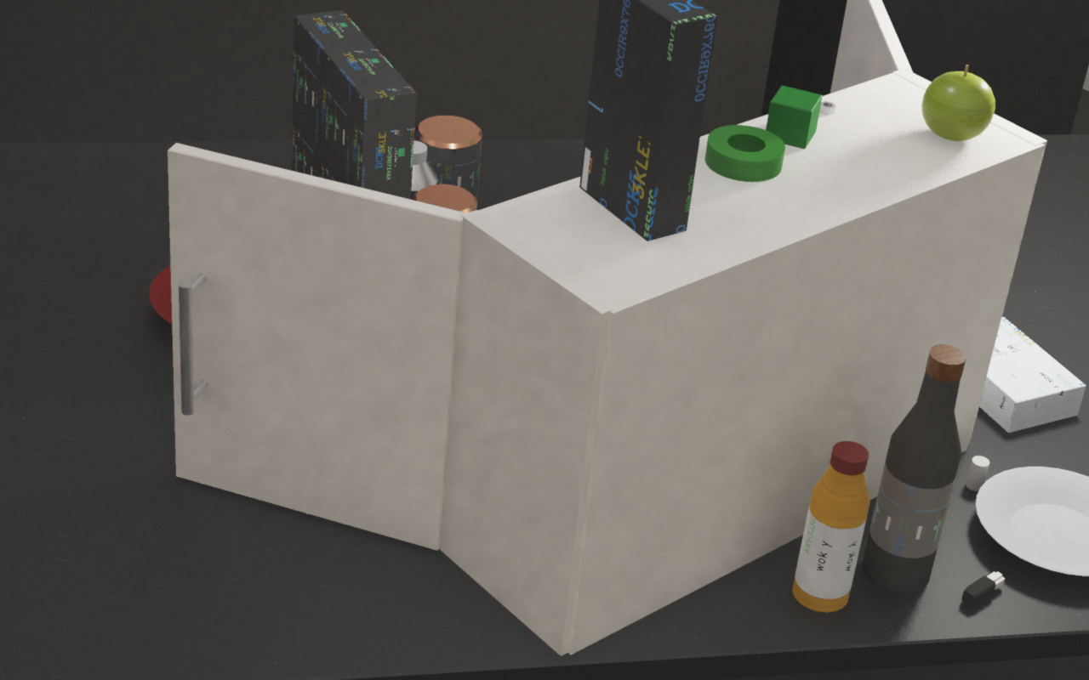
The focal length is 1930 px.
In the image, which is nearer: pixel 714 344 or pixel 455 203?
pixel 714 344

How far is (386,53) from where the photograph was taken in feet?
13.006

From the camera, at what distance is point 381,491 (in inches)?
65.04

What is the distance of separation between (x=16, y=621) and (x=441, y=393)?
15.30 inches

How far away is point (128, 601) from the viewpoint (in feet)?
5.194

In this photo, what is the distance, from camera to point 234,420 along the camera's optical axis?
65.55 inches

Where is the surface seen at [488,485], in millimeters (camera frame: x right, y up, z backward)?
(-46, -120, -1579)

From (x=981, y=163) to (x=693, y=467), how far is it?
0.366m

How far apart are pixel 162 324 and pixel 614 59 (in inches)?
26.40

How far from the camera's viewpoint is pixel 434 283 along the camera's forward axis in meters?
1.523

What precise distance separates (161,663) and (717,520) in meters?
0.472

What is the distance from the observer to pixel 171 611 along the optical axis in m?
1.577

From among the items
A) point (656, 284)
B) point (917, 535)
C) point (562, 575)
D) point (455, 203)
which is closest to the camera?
point (656, 284)

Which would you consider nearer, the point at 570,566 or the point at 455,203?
the point at 570,566

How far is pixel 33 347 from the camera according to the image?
6.152 feet

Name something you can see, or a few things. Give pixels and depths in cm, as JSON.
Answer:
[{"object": "cap", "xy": [977, 473], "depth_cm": 179.7}]

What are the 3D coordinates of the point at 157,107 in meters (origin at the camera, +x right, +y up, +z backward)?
(-0.739, 0.444, -3.678)

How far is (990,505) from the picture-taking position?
1767 mm
